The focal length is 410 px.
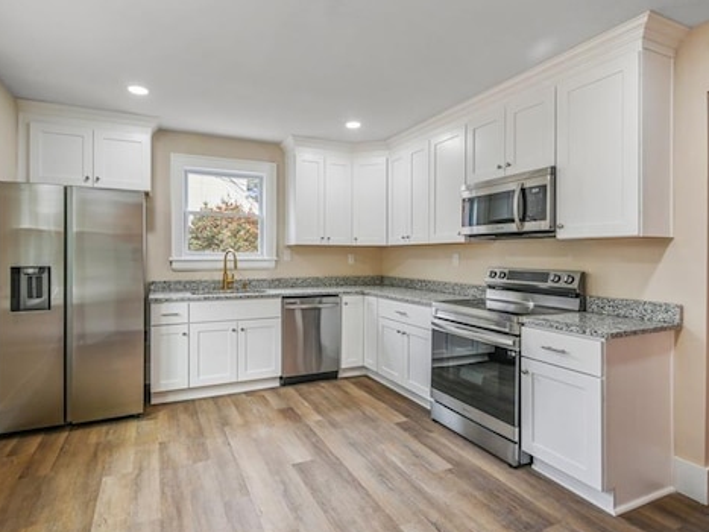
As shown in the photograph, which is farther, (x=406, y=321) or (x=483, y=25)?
(x=406, y=321)

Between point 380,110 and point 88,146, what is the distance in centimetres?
252

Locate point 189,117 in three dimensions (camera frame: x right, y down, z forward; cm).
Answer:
(-150, -133, 349)

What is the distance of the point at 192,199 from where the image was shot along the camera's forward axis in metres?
4.05

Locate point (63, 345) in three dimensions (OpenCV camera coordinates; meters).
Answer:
(-2.15, 0.58, 2.88)

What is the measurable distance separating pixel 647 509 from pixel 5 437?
395cm

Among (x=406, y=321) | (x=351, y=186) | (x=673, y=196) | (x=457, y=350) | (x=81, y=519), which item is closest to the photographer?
(x=81, y=519)

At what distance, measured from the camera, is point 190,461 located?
254cm

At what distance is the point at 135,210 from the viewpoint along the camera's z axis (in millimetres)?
3107

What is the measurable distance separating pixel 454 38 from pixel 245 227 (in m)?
2.83

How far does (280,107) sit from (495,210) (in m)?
1.90

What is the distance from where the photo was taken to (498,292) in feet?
11.1

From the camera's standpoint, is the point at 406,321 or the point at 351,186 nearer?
the point at 406,321

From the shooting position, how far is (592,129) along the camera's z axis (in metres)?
2.48

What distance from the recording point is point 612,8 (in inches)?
81.5

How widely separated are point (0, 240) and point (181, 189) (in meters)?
1.58

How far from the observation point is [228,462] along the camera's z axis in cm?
253

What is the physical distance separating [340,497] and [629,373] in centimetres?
164

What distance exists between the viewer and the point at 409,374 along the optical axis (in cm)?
367

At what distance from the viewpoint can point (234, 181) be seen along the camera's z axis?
4.28 m

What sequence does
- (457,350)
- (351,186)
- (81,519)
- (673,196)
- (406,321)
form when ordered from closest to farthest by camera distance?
(81,519) < (673,196) < (457,350) < (406,321) < (351,186)

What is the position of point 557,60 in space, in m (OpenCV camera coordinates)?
(1.24, -1.27, 2.55)

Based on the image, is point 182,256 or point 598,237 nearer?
point 598,237
